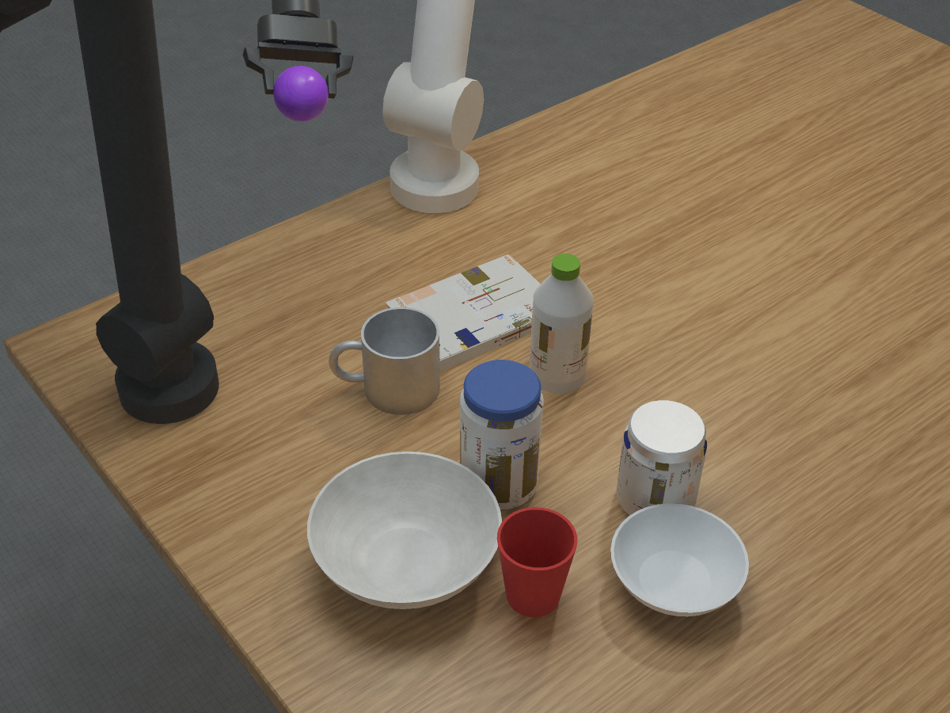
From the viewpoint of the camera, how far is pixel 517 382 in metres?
1.178

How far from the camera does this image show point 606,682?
1.098m

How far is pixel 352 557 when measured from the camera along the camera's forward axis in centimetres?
118.9

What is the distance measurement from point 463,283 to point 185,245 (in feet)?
4.266

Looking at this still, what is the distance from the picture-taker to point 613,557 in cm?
115.3

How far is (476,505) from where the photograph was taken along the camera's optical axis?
47.37 inches

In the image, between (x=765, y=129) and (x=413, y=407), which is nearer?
(x=413, y=407)

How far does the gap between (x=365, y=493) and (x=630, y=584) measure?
0.274 m

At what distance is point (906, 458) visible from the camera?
51.35 inches

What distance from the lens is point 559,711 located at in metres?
1.076

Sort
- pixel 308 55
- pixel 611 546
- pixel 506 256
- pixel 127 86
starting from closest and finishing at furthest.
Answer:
pixel 127 86 < pixel 611 546 < pixel 308 55 < pixel 506 256

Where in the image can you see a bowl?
(679, 559)

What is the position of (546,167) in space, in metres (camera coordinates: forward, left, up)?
(1.702, -0.099, 0.261)

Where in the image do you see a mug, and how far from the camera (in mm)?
[392, 374], 1303 mm

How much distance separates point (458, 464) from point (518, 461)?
6.1 centimetres

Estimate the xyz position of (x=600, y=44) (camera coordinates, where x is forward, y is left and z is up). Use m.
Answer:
(3.298, -0.337, 0.836)

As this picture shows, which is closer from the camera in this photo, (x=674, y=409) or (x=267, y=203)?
(x=674, y=409)

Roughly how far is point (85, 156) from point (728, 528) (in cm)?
214.6

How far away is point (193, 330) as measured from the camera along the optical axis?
1292 mm
